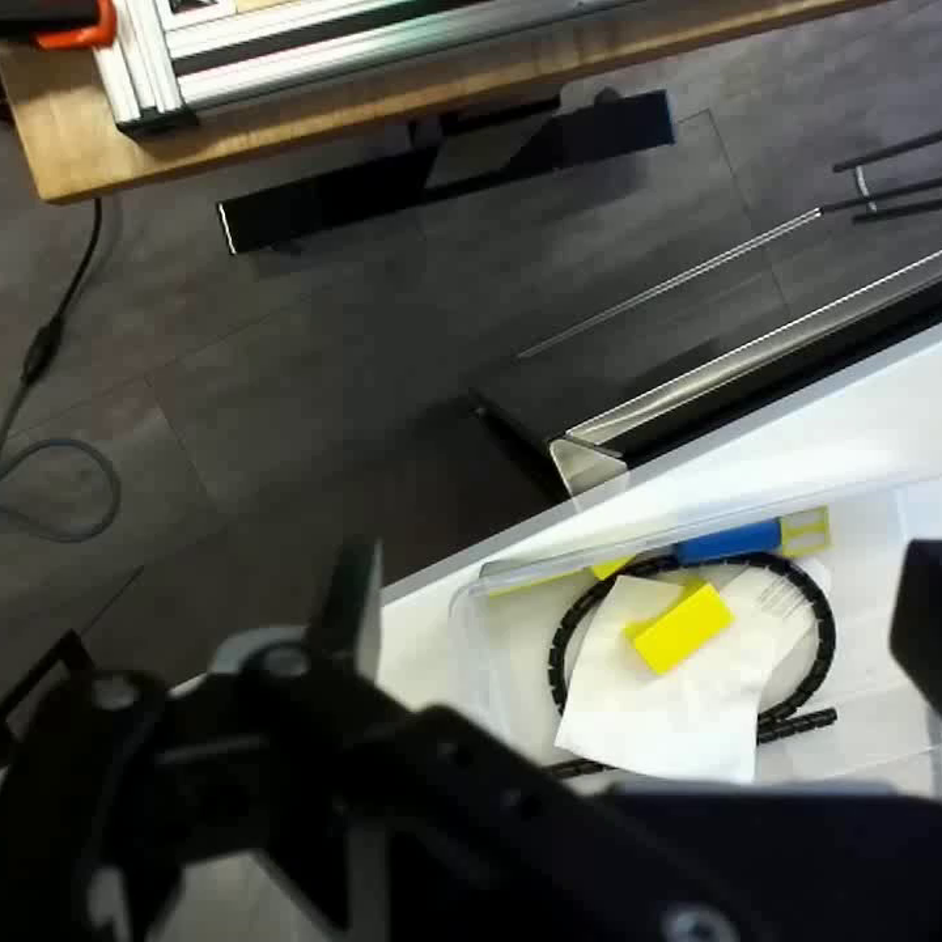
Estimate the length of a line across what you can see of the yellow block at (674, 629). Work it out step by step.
True size ≈ 6.0 cm
Opposite edges: (640, 653), (720, 597)
Size in pixels = √((720 − 640)² + (653 − 597)²) = 98 px
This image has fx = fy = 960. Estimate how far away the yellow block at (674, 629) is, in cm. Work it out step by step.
Depth = focal length × true size / size in pixels = 960 × 6.0 / 98 = 58.8 cm
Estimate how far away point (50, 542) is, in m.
1.470
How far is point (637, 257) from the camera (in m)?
1.444
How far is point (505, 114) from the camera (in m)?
0.823
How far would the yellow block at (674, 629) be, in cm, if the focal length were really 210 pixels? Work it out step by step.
Depth = focal length × true size / size in pixels = 210 × 6.0 / 98 = 12.9 cm
